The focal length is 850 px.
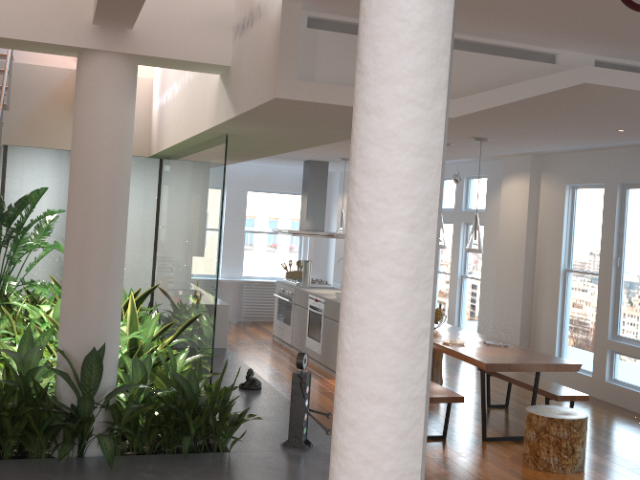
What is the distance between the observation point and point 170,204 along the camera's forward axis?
8129 mm

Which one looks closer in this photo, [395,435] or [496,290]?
[395,435]

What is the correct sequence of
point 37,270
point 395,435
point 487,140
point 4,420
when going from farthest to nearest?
point 37,270 → point 487,140 → point 4,420 → point 395,435

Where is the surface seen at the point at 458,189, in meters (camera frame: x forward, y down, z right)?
(12.53, -0.75, 2.07)

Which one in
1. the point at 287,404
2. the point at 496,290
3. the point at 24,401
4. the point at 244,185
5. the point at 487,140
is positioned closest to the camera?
the point at 24,401

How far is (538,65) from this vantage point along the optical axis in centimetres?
432

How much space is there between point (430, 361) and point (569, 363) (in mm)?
6198

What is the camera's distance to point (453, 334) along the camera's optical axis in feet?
27.0

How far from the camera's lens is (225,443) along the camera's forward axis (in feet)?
16.1

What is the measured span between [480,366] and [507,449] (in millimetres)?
714

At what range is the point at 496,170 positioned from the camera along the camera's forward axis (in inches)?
451

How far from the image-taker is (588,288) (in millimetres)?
9447

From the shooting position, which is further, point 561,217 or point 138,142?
point 561,217

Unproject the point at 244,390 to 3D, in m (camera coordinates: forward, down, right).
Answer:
(6.67, 1.17, -0.58)

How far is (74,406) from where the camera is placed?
471cm

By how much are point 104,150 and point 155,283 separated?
4.36 m

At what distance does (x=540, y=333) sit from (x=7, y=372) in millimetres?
6989

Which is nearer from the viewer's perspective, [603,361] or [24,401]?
[24,401]

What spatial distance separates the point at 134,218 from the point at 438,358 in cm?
362

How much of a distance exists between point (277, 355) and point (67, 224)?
623cm

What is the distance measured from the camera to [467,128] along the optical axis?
6.60 meters

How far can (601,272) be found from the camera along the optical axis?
29.9 ft

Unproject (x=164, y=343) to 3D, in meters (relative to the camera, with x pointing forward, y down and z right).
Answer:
(5.85, 0.70, -1.06)
